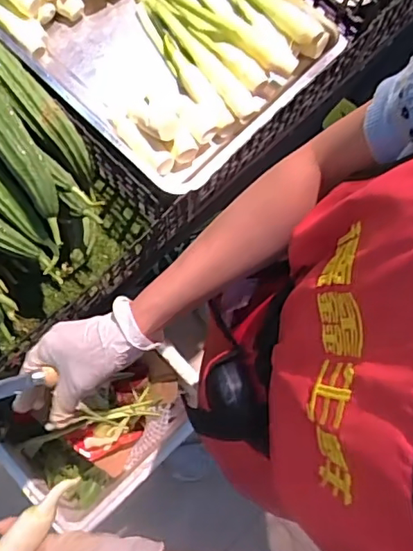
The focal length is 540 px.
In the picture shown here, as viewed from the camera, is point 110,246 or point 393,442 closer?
point 393,442

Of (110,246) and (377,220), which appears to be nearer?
(377,220)

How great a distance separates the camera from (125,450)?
1253 mm

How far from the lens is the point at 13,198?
2.063 feet

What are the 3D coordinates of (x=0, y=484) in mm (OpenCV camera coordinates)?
(-582, 590, 1435)

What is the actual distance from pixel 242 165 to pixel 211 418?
43.0 cm

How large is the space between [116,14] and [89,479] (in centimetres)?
99.8

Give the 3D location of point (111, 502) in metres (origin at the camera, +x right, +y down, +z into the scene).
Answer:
(-0.203, 0.479, 1.107)

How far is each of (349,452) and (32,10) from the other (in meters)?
0.778

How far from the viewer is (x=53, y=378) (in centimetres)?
50.0

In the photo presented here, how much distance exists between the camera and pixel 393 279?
315mm

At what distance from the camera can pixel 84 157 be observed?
709mm

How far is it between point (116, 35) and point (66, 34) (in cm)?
8.1

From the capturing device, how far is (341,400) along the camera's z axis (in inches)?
13.85

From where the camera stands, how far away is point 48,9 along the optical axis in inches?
32.20

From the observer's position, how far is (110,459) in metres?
1.229

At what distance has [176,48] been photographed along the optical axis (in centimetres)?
83.2

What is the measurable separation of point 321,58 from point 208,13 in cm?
18.1

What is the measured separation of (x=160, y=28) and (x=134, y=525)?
1.177m

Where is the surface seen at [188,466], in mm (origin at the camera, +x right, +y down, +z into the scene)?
(-55, 506, 1424)
